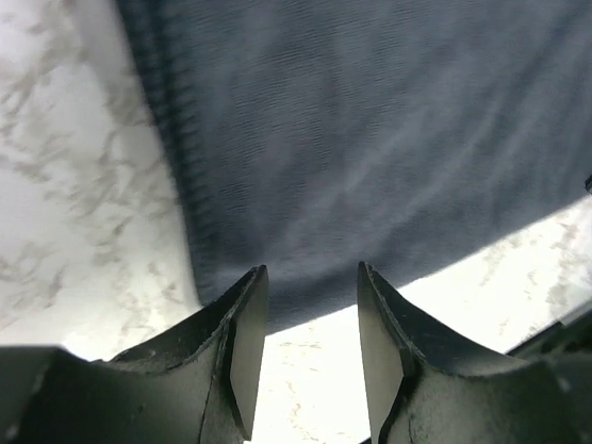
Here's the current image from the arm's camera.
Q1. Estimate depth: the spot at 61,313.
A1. 0.149 meters.

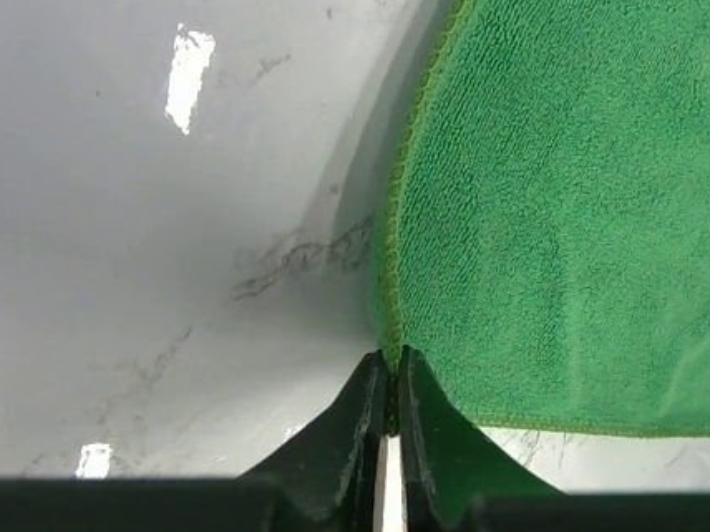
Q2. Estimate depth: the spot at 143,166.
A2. 0.113 meters.

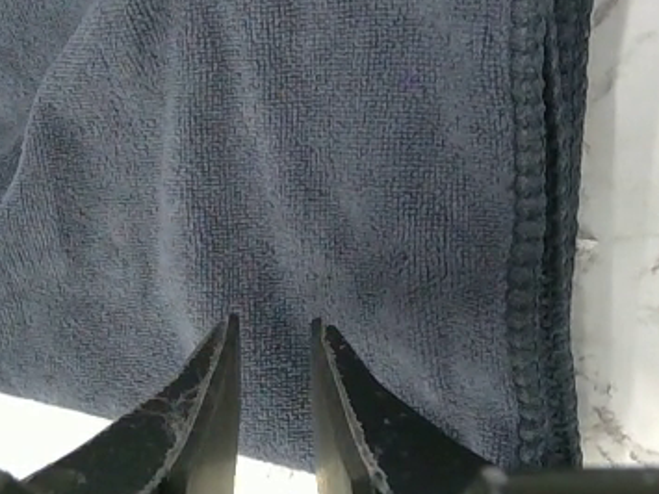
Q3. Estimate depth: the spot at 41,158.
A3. 0.181 meters.

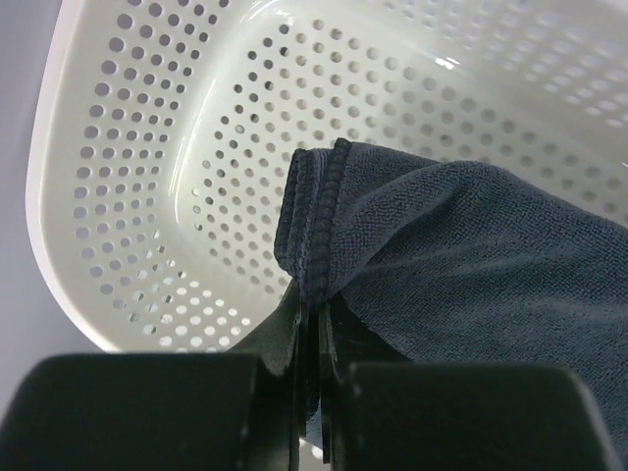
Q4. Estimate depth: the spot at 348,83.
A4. 0.213 meters.

